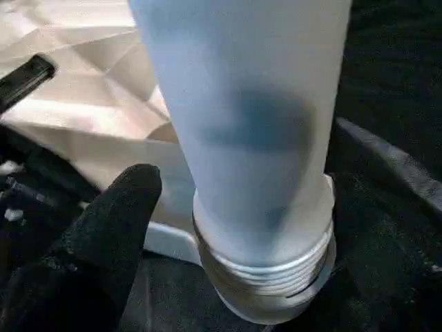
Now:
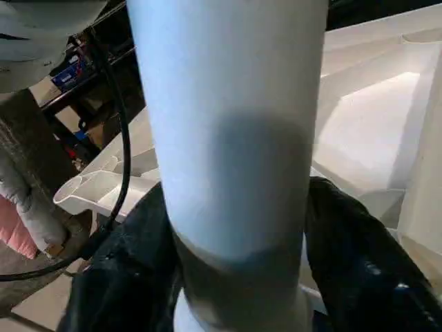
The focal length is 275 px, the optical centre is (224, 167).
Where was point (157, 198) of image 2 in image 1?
on the gripper
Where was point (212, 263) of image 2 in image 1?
moved
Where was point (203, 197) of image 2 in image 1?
moved
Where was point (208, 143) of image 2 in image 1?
moved
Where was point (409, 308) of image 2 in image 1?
on the gripper
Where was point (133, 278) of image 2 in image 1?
on the gripper
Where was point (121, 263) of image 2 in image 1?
on the gripper
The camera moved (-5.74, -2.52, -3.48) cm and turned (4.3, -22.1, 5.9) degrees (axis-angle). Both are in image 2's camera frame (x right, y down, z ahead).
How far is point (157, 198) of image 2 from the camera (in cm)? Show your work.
Same point in image 1: it moves with the camera, so can't triangulate
Estimated depth ≈ 8.2 cm
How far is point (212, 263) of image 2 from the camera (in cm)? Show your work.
Same point in image 1: it moved, so can't triangulate
Estimated depth ≈ 7.3 cm
